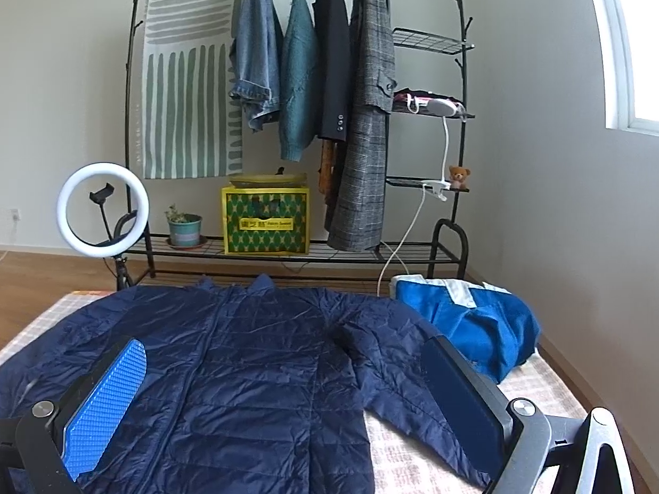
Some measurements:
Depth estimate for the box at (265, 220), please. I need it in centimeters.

~124.5 cm.

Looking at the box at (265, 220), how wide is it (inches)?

~13.0 in.

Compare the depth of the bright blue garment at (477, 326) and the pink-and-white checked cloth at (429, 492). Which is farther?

The bright blue garment.

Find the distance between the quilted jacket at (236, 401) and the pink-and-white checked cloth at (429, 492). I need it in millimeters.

~302 mm.

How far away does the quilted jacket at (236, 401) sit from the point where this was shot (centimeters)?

~44.1 cm.

